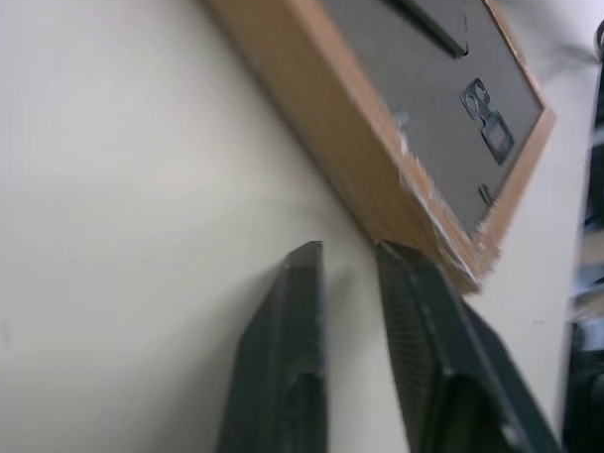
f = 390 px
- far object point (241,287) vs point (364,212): Point (364,212).
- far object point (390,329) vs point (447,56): Point (447,56).
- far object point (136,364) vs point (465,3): Point (465,3).
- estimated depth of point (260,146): 10.4 cm.
